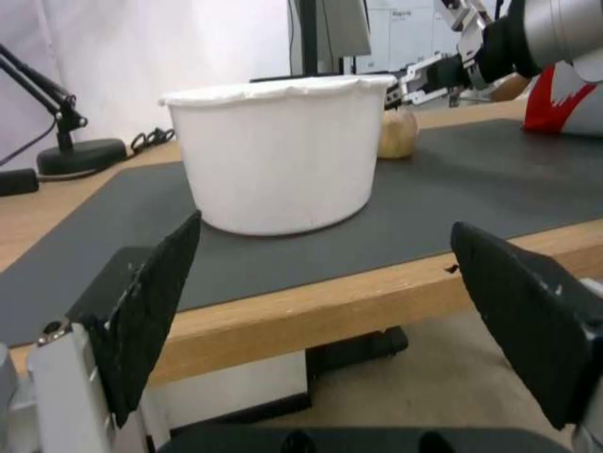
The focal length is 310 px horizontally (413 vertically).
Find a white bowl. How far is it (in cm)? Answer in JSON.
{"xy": [279, 155], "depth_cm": 23.9}
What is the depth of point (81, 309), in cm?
7.5
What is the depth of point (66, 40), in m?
0.668
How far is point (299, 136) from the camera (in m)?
0.235
